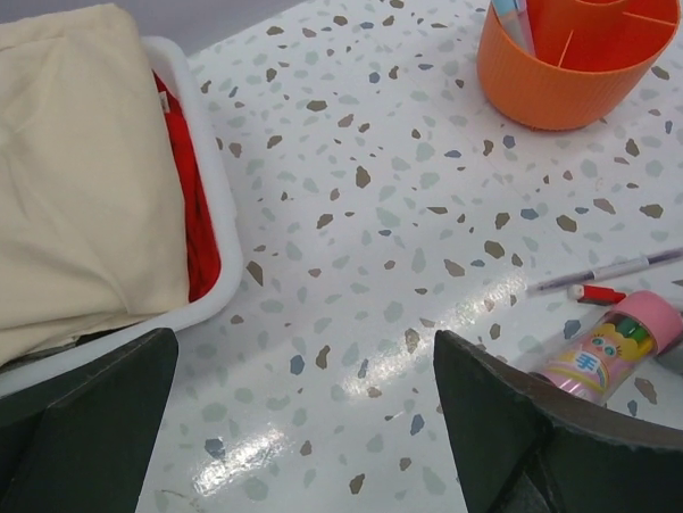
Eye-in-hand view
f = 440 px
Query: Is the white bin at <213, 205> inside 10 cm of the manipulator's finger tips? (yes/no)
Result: No.
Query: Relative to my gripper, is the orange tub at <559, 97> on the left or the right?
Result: Right.
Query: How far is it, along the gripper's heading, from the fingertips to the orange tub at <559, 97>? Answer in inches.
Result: Approximately 10.7 in.
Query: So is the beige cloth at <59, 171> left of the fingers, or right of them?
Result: Left.
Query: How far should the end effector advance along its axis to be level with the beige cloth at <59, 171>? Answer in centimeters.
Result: Approximately 15.5 cm.
